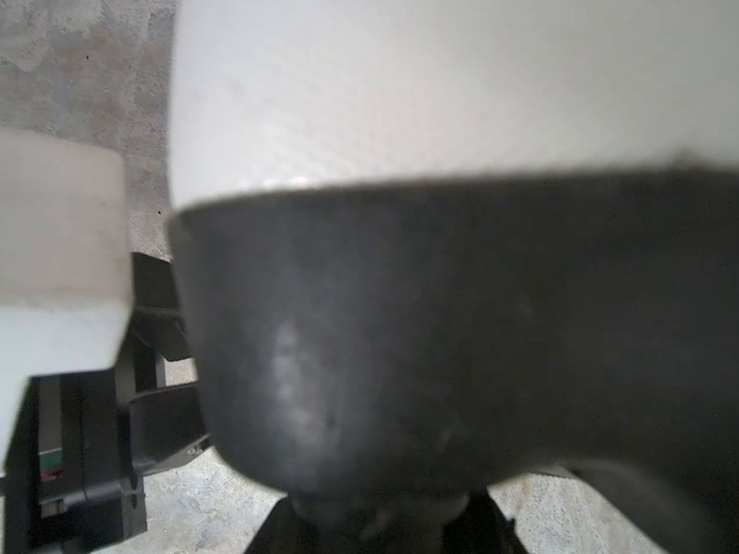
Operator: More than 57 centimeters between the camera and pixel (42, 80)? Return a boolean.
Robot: False
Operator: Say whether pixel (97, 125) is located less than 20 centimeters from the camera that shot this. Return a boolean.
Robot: False
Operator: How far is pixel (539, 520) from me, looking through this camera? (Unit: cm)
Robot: Maybe 26.0 centimeters.
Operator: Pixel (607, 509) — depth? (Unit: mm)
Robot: I'd estimate 254 millimeters.
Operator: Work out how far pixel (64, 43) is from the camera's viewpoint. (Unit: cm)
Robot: I'd estimate 28.6 centimeters.
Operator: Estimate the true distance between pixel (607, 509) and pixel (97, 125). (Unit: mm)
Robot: Around 425 millimeters, point to point.
